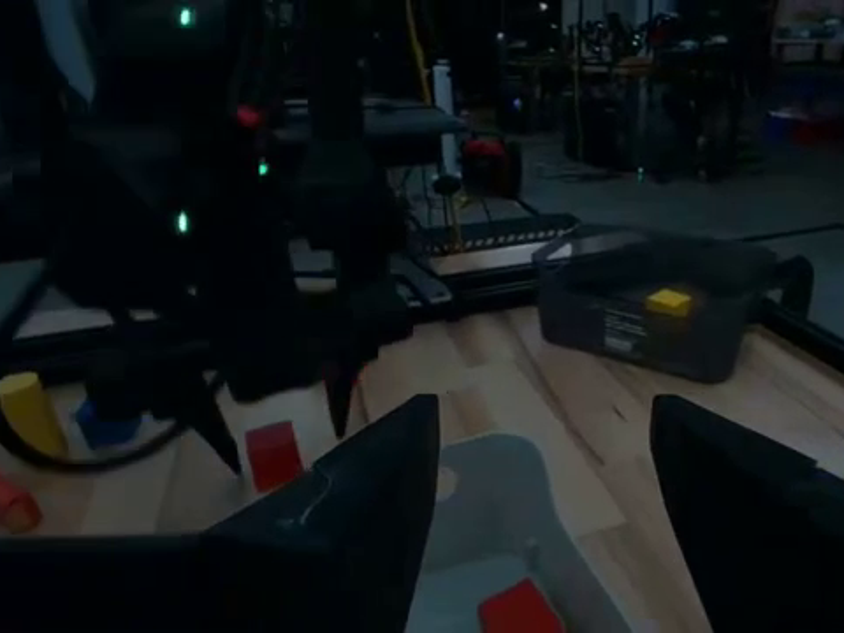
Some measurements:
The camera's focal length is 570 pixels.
Actual length of the long yellow wooden block at (23, 398), please. (Unit: centimetres) Answer in a sentence.
In the real world, the longest dimension of the long yellow wooden block at (23, 398) is about 5.8 centimetres.
What depth does the camera see the long yellow wooden block at (23, 398) at in centimetres? Answer in a sentence.
The long yellow wooden block at (23, 398) lies at roughly 38.6 centimetres from the camera.
